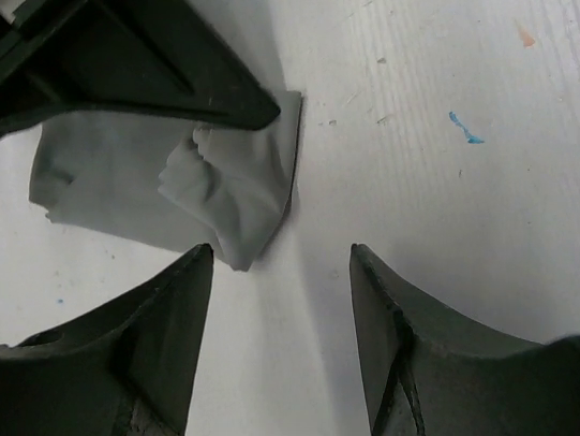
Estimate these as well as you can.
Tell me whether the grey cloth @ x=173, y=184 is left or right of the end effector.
From what I can see, left.

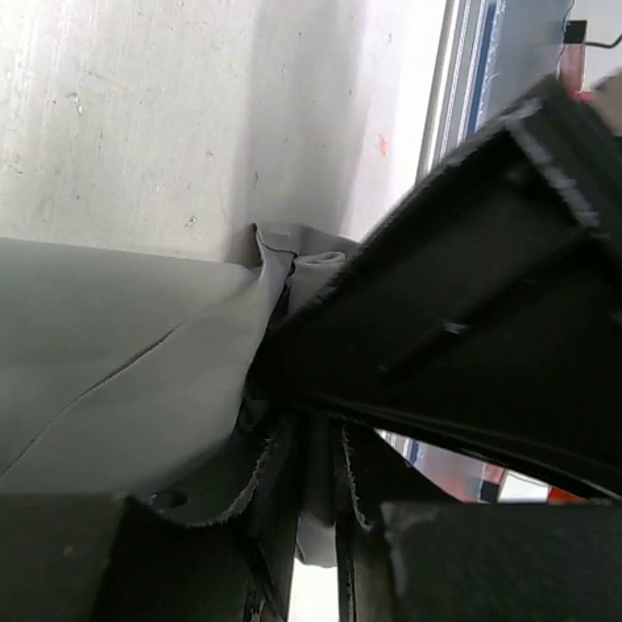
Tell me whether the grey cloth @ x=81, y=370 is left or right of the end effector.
From what I can see, left.

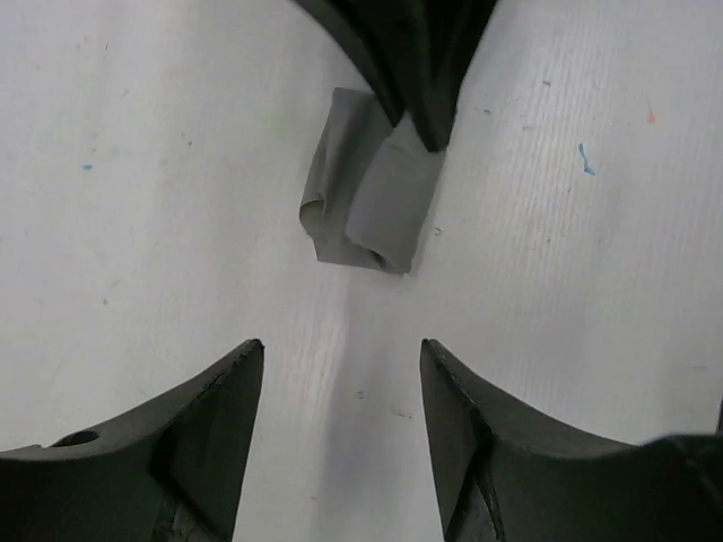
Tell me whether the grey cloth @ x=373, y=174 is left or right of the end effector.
From what I can see, right.

